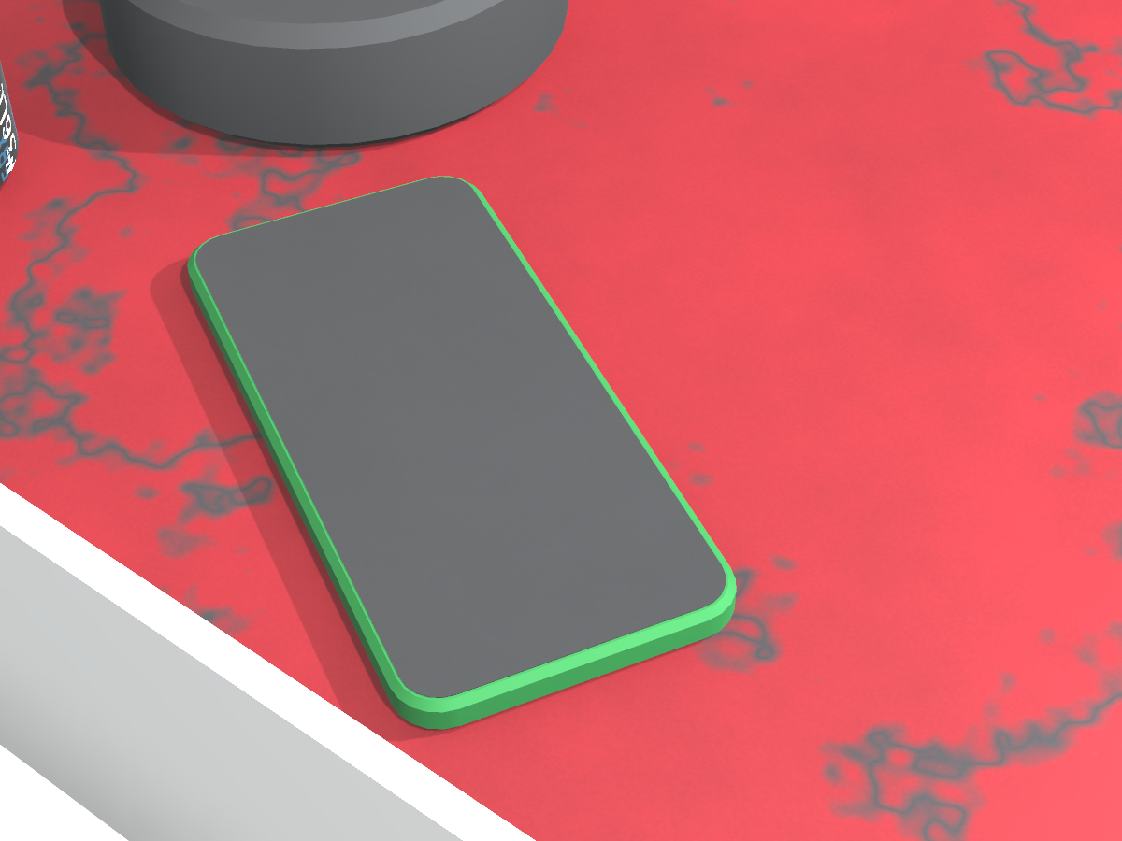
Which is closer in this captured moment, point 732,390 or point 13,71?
point 732,390

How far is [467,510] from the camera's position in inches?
15.71

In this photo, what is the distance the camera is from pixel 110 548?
0.403 m

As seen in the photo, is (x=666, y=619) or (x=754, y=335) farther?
(x=754, y=335)

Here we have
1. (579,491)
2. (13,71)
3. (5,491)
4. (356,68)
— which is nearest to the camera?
(5,491)

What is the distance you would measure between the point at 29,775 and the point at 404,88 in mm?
192

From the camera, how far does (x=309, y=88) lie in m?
0.475

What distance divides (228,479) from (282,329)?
3.8 cm

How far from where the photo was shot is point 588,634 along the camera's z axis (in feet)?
1.238

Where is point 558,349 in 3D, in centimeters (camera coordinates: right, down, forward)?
(0.0, -1.5, 43.1)

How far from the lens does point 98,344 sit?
444 millimetres

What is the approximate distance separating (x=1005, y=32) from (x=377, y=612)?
24.6 centimetres

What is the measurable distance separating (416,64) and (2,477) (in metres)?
0.137

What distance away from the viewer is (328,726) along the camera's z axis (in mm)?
280

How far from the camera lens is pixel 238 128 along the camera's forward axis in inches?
19.20

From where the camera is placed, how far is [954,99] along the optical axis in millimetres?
506

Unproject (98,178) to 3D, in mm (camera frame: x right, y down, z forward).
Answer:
(-108, -57, 484)

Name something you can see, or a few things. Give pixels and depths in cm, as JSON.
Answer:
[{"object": "phone", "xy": [455, 452], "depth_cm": 41.0}]
